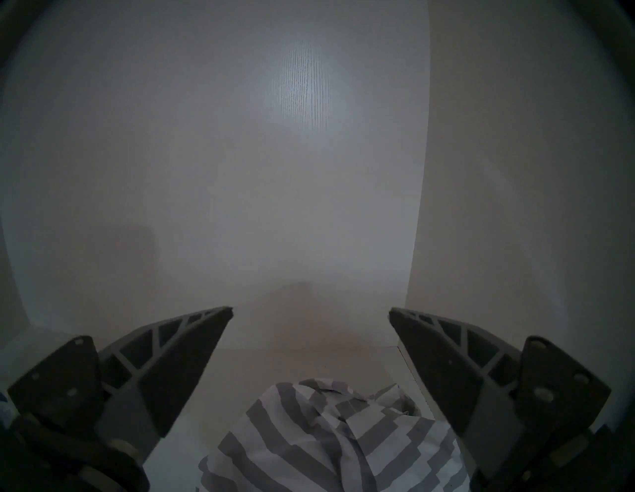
Operator: Which one is more in the foreground, the spot at (255, 316) or the spot at (540, 116)?
Options: the spot at (255, 316) | the spot at (540, 116)
Robot: the spot at (540, 116)
Operator: Which of these two is further from the camera: the spot at (93, 257), the spot at (396, 45)?
Options: the spot at (93, 257) | the spot at (396, 45)
Robot: the spot at (93, 257)
Operator: camera to the spot at (289, 126) distance pls
Options: 0.163 metres | 0.372 metres | 0.246 metres
Robot: 0.372 metres
Operator: what is distance between the spot at (396, 45) and the spot at (358, 5)
Options: 0.090 metres | 0.152 metres | 0.054 metres
Robot: 0.090 metres
